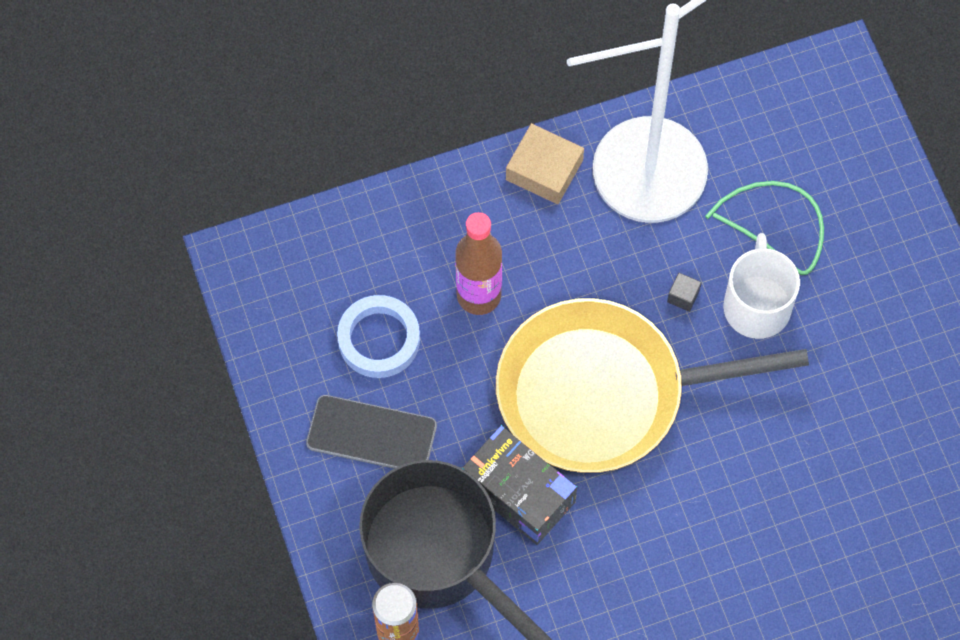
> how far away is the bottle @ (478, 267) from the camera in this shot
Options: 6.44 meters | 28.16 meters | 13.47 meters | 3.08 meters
3.08 meters
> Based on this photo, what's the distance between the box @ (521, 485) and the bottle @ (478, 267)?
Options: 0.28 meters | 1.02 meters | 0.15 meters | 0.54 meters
0.28 meters
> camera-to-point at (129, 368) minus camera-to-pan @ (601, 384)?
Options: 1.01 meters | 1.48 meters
1.01 meters
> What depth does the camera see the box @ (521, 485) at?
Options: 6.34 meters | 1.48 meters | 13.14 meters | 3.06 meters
3.06 meters
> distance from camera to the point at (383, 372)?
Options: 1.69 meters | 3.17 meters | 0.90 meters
3.17 meters
